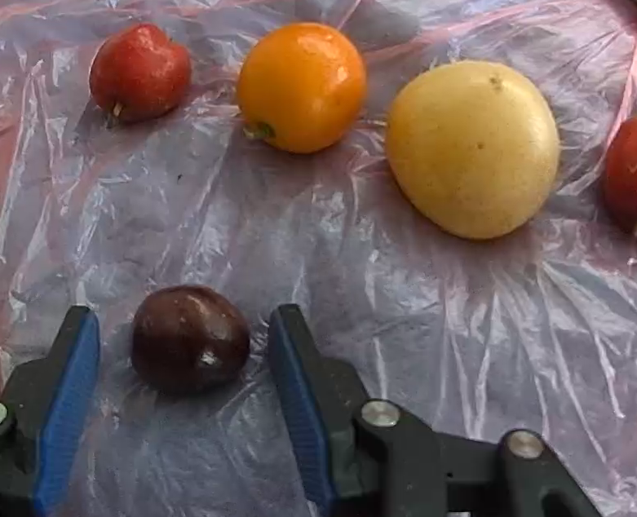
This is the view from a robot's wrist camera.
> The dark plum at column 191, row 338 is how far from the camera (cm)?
Roughly 10.8cm.
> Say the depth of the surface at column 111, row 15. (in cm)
Roughly 16.8cm from the viewpoint.
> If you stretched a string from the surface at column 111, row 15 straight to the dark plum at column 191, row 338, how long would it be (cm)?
They're about 13.9cm apart.
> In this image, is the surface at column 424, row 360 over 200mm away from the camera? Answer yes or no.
No
